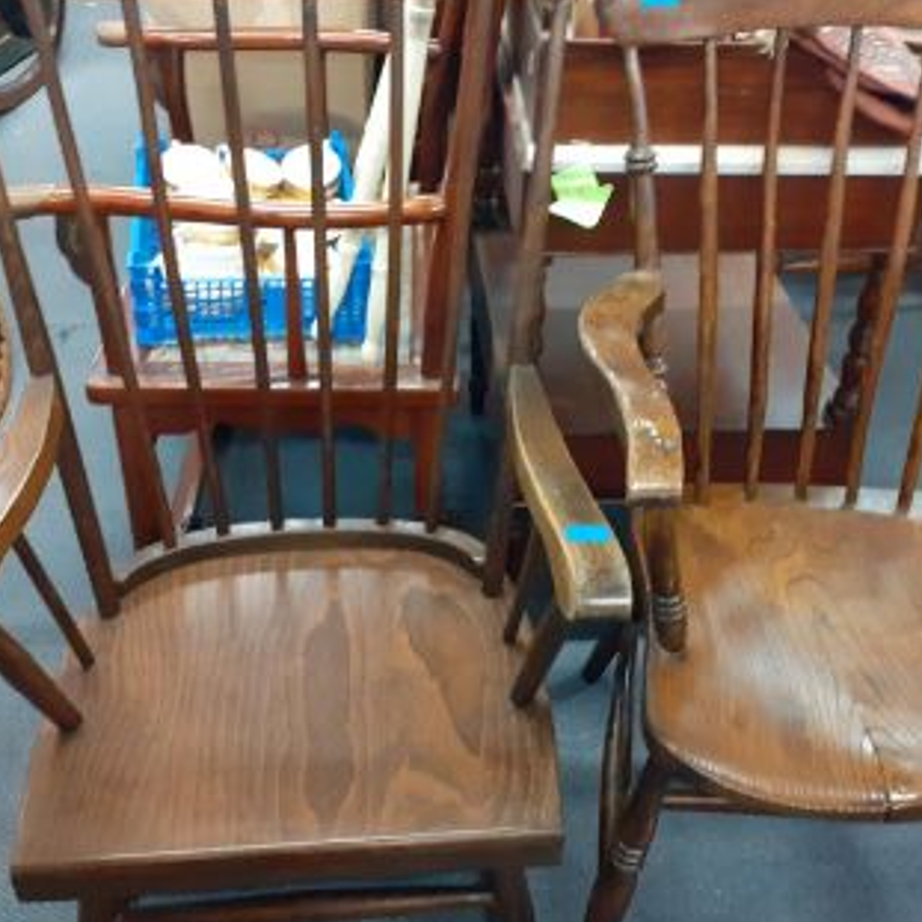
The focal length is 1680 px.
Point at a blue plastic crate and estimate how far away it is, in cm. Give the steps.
Location: (229, 294)
Endpoints: (128, 283), (369, 292)
Size in pixels = √((369 − 128)² + (292 − 283)²) = 241 px
Actual size ≈ 28.5 cm
Distance = focal length × actual size ÷ size in pixels = 1680 × 28.5 ÷ 241 = 198.7 cm
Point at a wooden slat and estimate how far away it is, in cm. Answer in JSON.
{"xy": [170, 265], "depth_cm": 156.7}
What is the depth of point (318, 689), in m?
1.572
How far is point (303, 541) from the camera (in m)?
1.722
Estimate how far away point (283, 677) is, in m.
1.582
